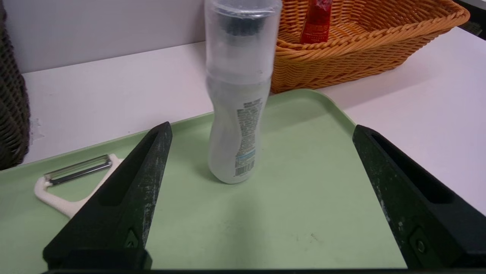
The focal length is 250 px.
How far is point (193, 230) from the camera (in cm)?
19.5
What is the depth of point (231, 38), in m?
0.124
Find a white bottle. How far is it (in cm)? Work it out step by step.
Pixel: (237, 125)
Edge pixels: (207, 92), (269, 92)
Apparent span = 269 - 207 = 62 px
Actual span ≈ 4.0 cm
Depth = focal length × actual span / apparent span = 250 × 4.0 / 62 = 16.1 cm
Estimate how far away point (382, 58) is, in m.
0.314
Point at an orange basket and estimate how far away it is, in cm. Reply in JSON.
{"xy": [364, 45], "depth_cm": 24.0}
